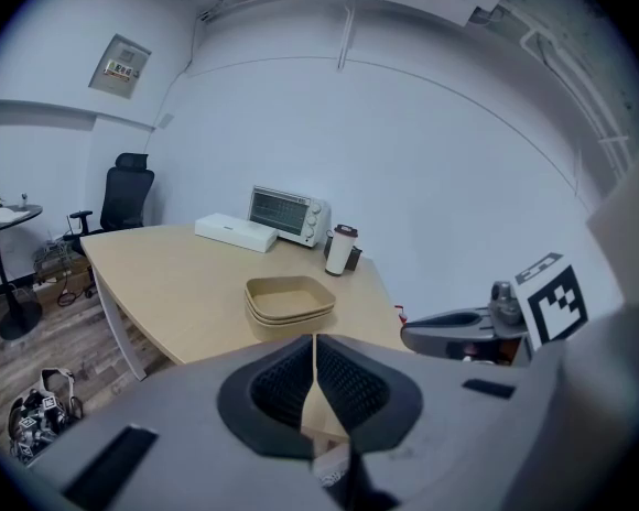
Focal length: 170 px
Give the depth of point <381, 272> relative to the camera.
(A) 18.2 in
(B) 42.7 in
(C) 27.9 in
(B) 42.7 in
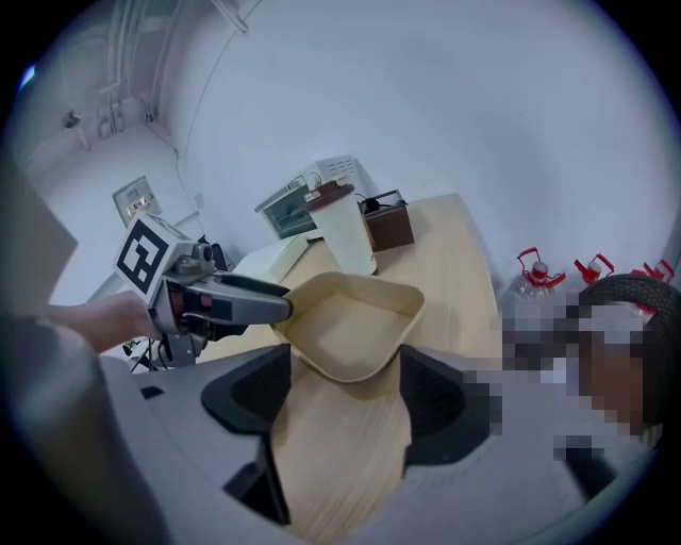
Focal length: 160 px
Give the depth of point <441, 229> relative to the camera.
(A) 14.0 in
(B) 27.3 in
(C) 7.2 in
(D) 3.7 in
(A) 14.0 in
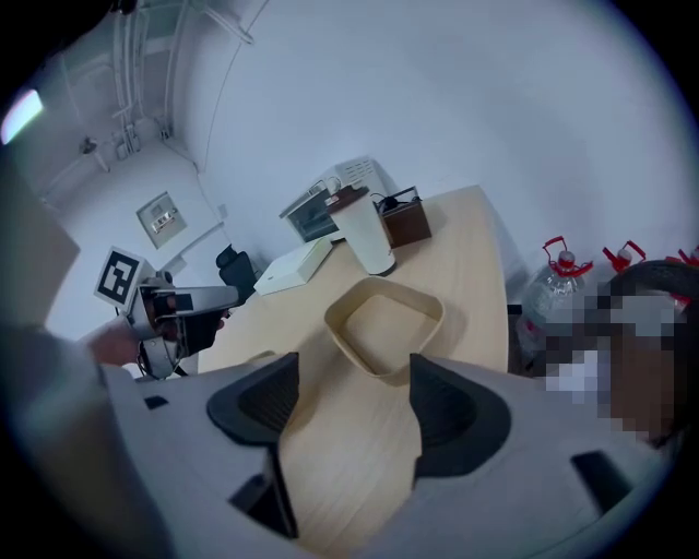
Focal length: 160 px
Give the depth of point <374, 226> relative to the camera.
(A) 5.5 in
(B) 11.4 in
(B) 11.4 in
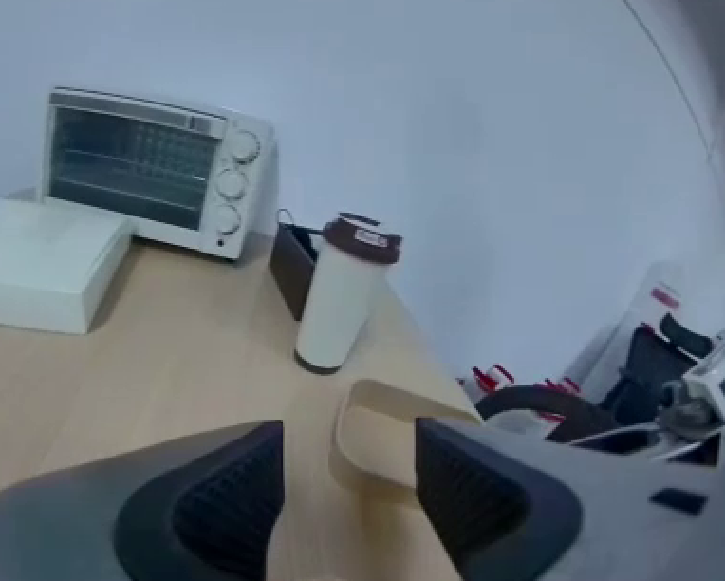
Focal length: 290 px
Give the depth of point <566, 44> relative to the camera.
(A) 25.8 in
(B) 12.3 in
(A) 25.8 in
